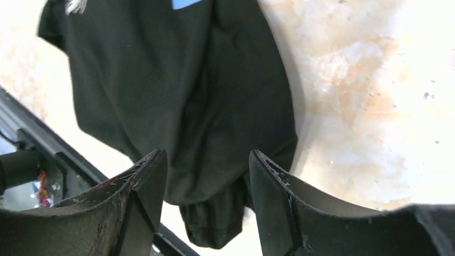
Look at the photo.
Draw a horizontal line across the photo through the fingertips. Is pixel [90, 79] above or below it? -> above
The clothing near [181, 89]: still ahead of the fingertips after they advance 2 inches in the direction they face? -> yes
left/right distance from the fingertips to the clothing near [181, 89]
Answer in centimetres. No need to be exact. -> left 2 centimetres
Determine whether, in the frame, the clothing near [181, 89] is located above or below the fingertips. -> above
